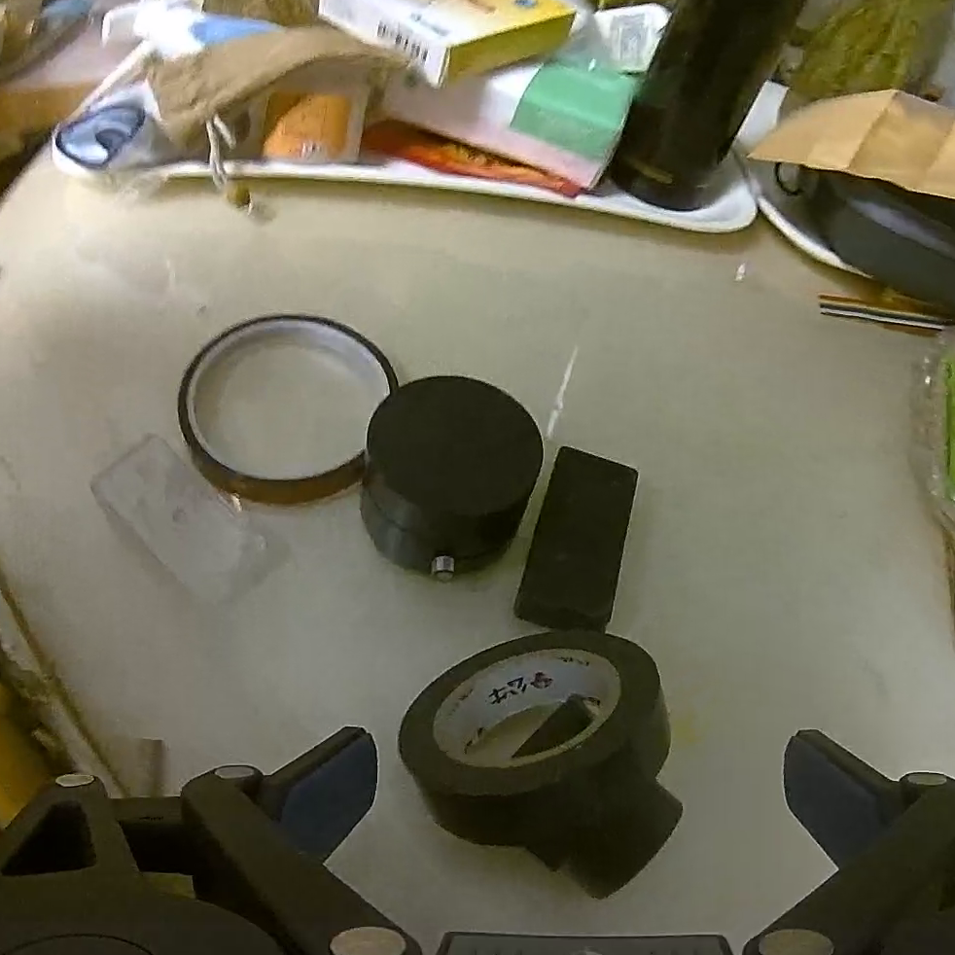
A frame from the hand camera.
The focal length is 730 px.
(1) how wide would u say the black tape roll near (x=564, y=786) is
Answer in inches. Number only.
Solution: 3.0
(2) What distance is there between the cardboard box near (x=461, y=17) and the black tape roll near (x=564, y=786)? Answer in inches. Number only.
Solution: 14.2
